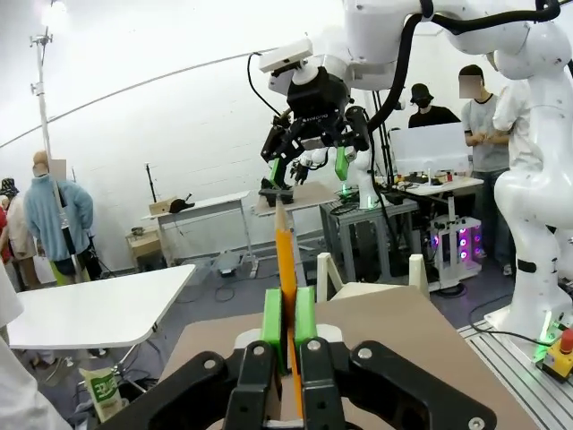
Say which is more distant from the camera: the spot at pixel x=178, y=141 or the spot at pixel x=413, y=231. The spot at pixel x=178, y=141
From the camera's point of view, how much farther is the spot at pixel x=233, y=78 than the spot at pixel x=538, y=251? 3.35 meters
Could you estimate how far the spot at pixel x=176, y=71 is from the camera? 3.82 meters
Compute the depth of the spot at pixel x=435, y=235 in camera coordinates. 2.41 meters
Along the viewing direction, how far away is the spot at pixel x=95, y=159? 4.00 meters
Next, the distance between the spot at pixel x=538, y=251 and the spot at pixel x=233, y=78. 4.08 meters
